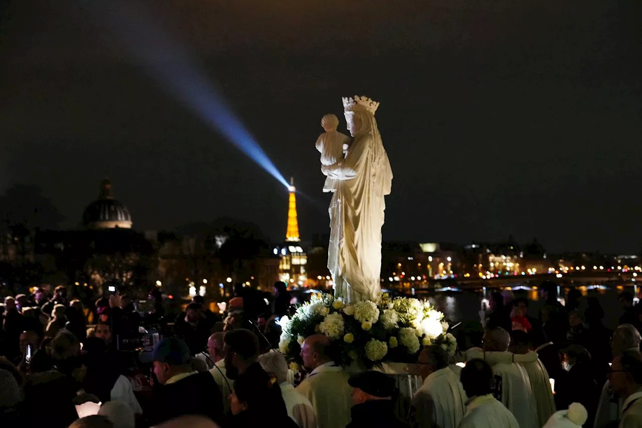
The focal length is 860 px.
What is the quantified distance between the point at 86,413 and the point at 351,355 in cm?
263

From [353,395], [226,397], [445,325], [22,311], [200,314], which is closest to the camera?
[353,395]

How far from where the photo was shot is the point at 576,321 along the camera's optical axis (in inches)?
490

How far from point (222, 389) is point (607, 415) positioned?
3535 millimetres

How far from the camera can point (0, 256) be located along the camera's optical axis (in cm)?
6209

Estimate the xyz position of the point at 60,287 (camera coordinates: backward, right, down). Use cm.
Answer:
(-1955, -588, 167)

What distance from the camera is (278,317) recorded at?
12.0 metres

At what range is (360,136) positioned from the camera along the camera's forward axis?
975cm

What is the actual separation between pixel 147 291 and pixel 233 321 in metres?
63.8

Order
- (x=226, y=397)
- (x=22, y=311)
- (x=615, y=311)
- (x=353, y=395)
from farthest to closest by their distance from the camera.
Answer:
1. (x=615, y=311)
2. (x=22, y=311)
3. (x=226, y=397)
4. (x=353, y=395)

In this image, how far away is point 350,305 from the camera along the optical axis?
9.00 meters

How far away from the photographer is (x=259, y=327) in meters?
12.2

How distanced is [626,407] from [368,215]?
3.78m

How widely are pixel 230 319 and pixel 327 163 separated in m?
2.39

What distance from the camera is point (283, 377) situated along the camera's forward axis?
23.4 ft

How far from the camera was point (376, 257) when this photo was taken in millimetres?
9766

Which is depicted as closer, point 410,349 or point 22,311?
point 410,349

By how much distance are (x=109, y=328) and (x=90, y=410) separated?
4.00m

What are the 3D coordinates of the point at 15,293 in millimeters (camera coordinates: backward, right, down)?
(-52344, -18477, 4798)

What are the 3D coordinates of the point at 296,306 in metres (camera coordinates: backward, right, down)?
(-10.36, -0.29, 1.11)

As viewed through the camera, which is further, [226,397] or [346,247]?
[346,247]

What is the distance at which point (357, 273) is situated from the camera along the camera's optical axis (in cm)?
960

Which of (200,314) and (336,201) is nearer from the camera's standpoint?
(336,201)
